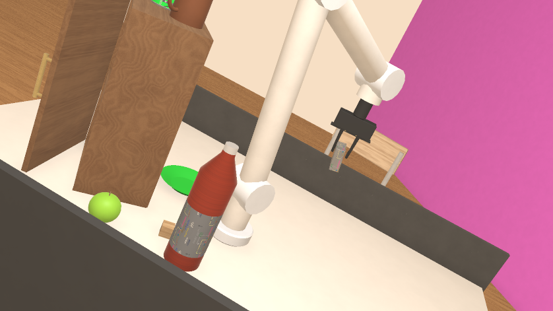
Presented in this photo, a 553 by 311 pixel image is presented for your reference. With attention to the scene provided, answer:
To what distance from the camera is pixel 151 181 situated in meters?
1.21

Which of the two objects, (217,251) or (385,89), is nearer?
(217,251)

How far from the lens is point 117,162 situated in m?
1.16

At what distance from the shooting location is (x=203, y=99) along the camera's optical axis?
6.096 ft

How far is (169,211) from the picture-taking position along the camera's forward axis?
50.13 inches

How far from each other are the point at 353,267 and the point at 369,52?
645 millimetres

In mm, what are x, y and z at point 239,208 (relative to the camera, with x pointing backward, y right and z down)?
(-1237, -95, 137)

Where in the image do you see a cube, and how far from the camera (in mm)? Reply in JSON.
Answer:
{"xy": [166, 229], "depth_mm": 1149}

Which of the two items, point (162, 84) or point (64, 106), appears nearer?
point (162, 84)

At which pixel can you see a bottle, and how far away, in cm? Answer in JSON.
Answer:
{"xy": [203, 210], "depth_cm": 101.9}

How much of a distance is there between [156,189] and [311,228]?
1.704 ft

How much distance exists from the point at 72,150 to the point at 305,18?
76.2 cm

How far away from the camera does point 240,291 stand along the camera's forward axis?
1.10 metres

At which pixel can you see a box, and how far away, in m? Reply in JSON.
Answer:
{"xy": [338, 156], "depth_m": 1.386}

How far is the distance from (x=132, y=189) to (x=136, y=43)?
374mm

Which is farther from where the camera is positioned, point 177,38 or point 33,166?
point 33,166

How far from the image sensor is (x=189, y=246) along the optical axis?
1.05 m

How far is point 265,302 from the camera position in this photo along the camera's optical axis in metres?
1.11

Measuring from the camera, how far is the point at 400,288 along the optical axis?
1.45 metres

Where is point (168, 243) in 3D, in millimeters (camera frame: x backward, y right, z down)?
(-1084, -246, 202)
